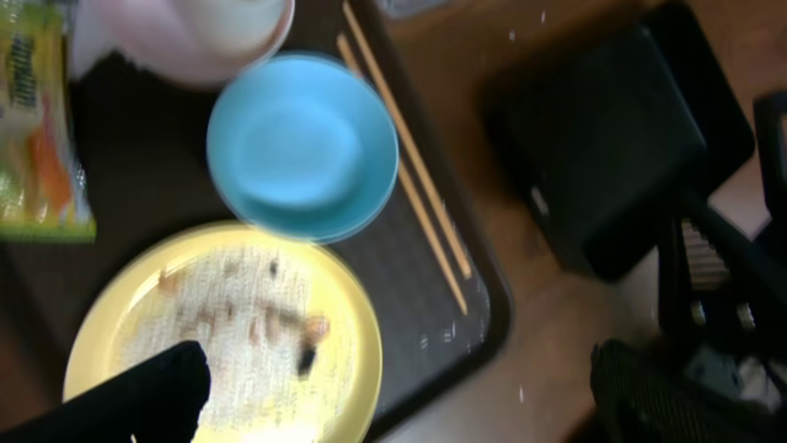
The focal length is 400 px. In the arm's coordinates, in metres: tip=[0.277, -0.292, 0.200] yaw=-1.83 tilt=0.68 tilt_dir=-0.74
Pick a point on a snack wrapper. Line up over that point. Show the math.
Snack wrapper: at (44, 211)
Spot straight below the gripper: (296, 304)
Offset right in the image ≈ -0.146 m
Offset up in the image ≈ 0.056 m
Image right, in the arm's axes = (cos(yaw), sin(yaw)) = (cos(-1.83), sin(-1.83)) = (-0.256, -0.967)
Image up, in the arm's axes = (-sin(yaw), cos(yaw)) = (0.967, -0.256)
Move = offset right · image right + offset up · image up = -0.146 · (-0.256, -0.967) + 0.056 · (0.967, -0.256) = (0.092, 0.127) m
New position = tip + move = (0.277, -0.292) + (0.092, 0.127) = (0.369, -0.165) m
Length of the move = √(0.092² + 0.127²) = 0.157 m
Lined up before moving (within 0.02 m)? 0.157 ≥ 0.02, so no
